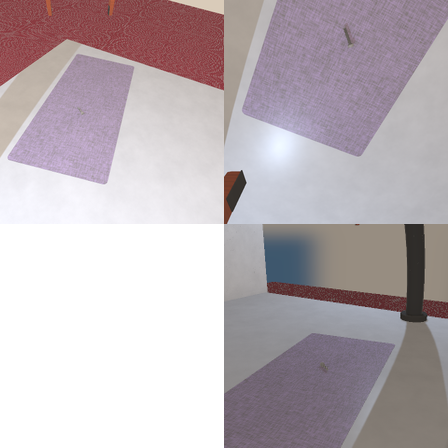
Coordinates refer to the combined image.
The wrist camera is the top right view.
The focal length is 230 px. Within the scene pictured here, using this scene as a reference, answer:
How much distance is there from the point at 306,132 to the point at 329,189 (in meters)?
0.15

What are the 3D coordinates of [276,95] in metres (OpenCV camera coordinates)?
(-0.105, -0.029, 0.421)

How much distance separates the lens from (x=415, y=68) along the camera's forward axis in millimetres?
393

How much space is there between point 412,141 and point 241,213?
1.393 feet

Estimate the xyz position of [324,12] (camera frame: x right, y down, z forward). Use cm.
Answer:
(-1.6, -15.1, 35.7)

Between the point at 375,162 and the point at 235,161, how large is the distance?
0.28 metres

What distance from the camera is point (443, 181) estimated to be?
51.0 cm

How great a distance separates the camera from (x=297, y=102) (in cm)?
42.6

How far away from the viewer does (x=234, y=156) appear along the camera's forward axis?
1.591ft

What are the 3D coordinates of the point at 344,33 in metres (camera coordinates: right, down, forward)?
(0.014, -0.125, 0.370)

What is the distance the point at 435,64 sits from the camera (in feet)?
1.28

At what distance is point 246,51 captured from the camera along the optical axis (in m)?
0.39

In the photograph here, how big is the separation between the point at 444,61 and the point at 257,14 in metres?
0.31

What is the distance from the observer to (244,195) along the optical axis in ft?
1.75

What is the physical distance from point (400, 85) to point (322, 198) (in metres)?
0.31

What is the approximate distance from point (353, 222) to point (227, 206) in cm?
52.5

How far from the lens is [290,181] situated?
0.51 meters

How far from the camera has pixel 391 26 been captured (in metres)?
0.36
